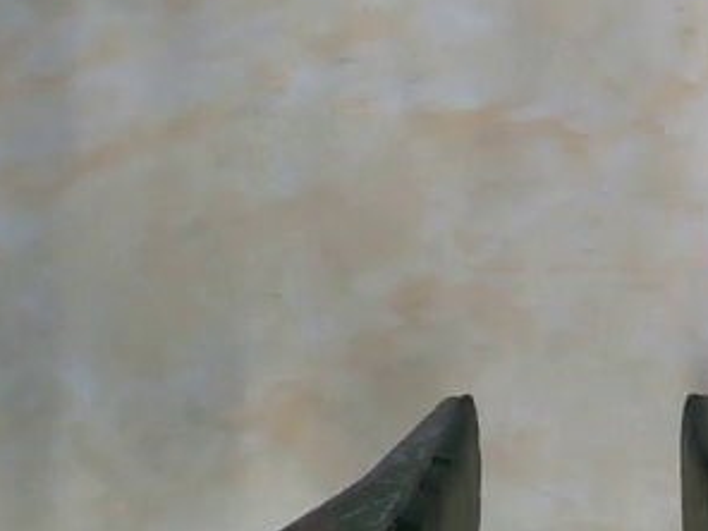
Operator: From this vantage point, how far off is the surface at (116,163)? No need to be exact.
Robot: 33 cm.
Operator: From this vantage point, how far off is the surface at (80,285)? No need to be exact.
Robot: 33 cm.
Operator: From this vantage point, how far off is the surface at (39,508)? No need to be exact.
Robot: 33 cm.
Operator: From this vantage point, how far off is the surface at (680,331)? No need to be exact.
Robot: 25 cm.
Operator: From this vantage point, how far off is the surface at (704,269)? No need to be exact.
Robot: 25 cm.
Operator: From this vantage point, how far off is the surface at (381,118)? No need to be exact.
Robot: 30 cm.
